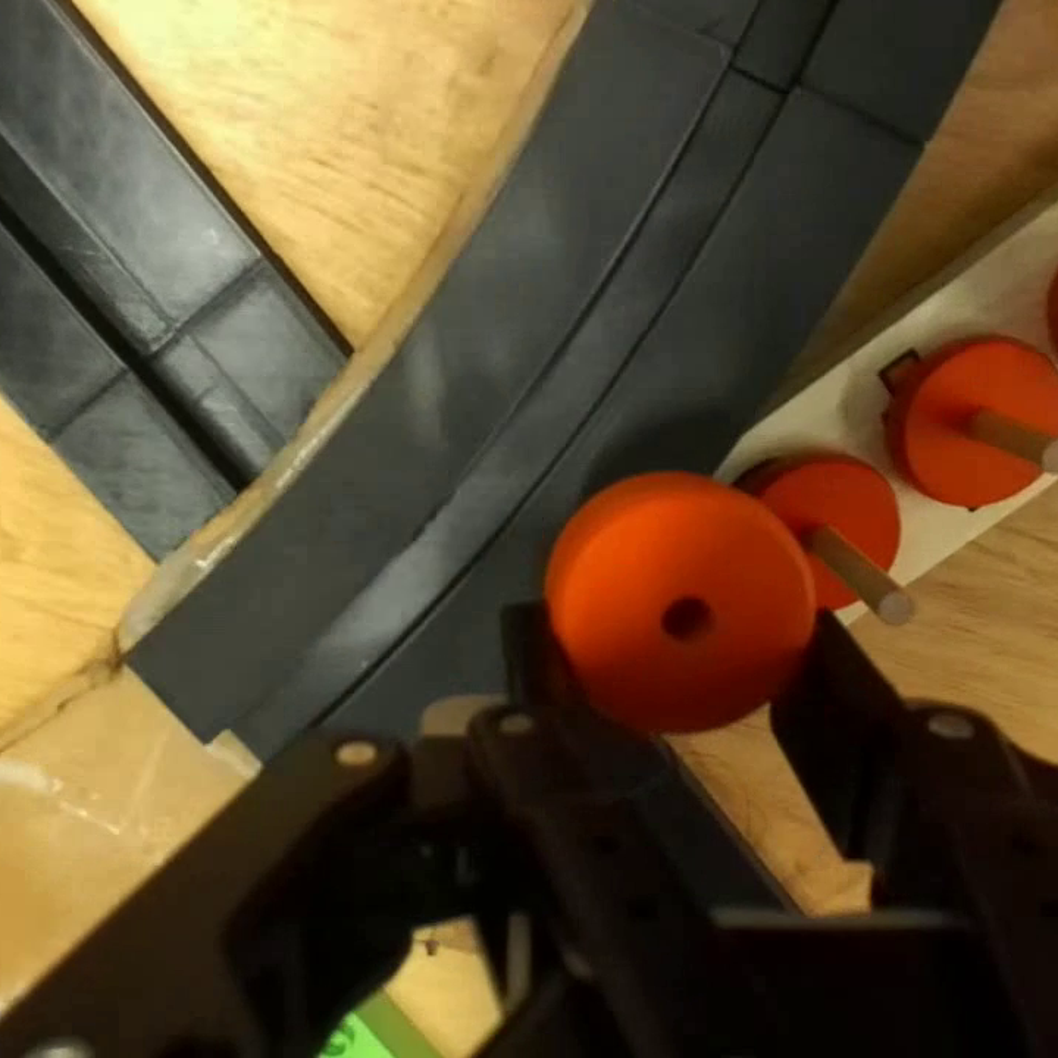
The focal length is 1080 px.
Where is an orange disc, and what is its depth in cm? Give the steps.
Pixel: (678, 582)
Opposite edges: (623, 482), (740, 716)
Size in the image = sqrt((740 - 623)**2 + (716 - 482)**2) = 262 px
Real size ~ 3.8 cm
Distance = focal length * real size / size in the image = 1080 * 3.8 / 262 = 15.7 cm
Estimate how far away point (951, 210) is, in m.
0.238
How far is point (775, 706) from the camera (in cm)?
17.5
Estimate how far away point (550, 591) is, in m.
0.161
